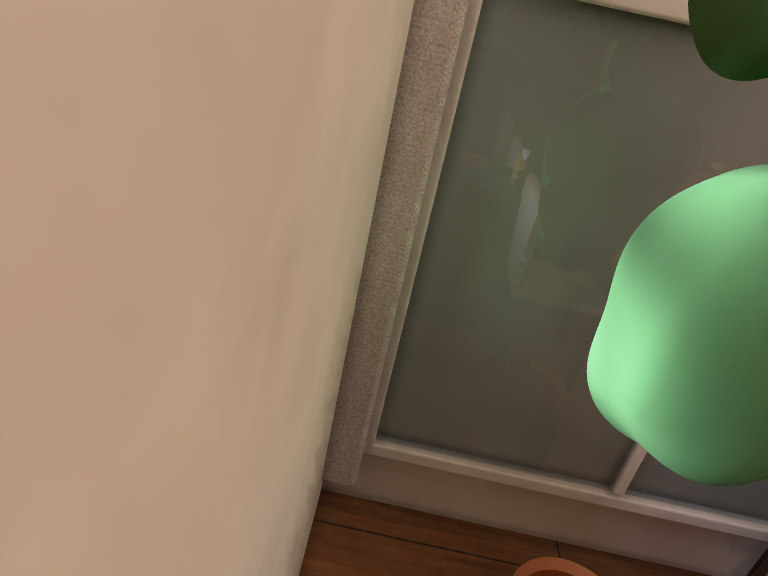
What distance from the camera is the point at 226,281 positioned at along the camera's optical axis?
0.25m

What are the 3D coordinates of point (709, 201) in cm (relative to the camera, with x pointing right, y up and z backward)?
(50.7, 13.5, -90.1)

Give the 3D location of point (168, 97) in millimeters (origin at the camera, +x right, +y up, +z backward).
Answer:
(-58, 51, -156)

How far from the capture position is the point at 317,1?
309mm

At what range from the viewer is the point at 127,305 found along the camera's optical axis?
0.16m

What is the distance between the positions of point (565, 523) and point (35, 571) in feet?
6.87

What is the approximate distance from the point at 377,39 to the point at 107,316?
22.75 inches

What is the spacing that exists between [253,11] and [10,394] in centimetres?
15.7

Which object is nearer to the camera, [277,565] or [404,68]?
[277,565]

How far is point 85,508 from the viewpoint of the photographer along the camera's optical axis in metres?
0.16

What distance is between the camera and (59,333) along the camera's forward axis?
0.420 feet

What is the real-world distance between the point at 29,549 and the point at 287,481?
62.3 centimetres

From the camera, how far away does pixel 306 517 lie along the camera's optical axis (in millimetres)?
1421

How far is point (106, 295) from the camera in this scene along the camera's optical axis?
146mm

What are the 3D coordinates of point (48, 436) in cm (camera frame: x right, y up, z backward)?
(-7.7, -3.4, -13.3)

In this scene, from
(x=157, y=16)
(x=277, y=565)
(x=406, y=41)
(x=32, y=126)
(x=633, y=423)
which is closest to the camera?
(x=32, y=126)

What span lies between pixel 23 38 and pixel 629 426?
1.12 meters

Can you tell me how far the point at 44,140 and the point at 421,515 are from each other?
6.782 ft

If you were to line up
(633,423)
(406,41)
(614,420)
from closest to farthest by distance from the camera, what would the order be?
(633,423)
(614,420)
(406,41)

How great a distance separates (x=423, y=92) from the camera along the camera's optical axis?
1.26m

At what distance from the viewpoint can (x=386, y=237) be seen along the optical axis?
4.697 ft

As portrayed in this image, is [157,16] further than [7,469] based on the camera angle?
Yes

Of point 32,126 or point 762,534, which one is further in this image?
point 762,534
